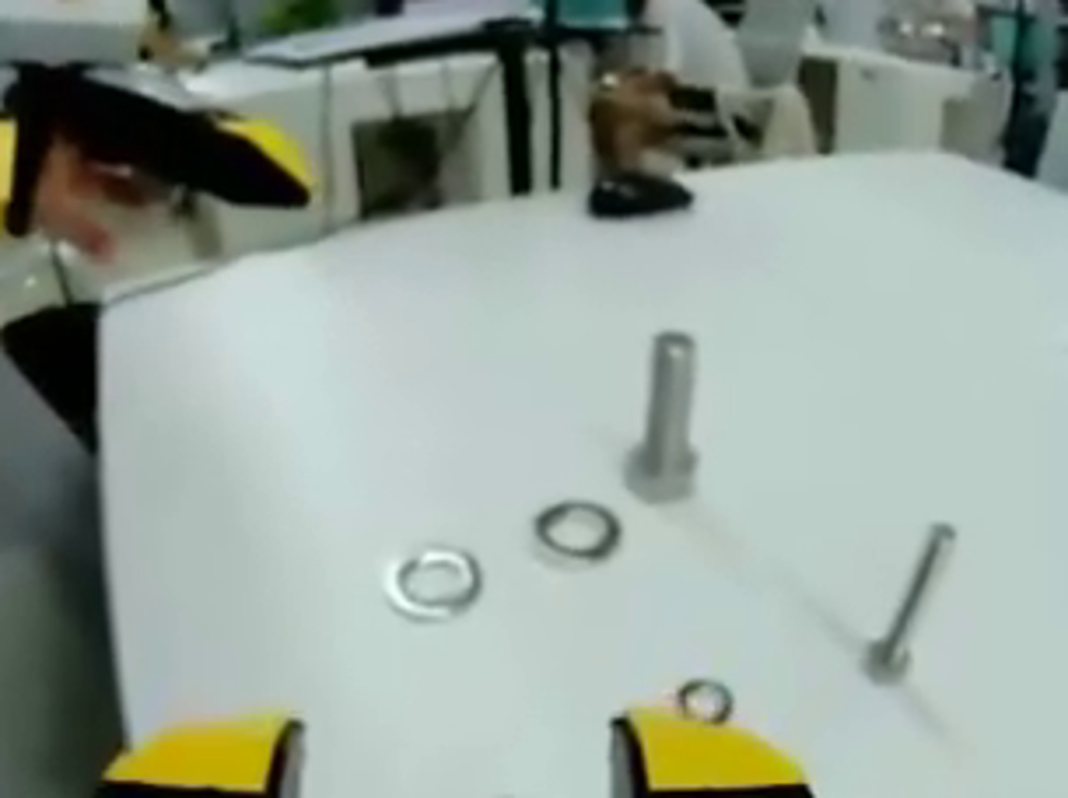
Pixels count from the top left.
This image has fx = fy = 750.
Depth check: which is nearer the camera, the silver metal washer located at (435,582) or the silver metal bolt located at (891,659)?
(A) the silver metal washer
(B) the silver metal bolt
B
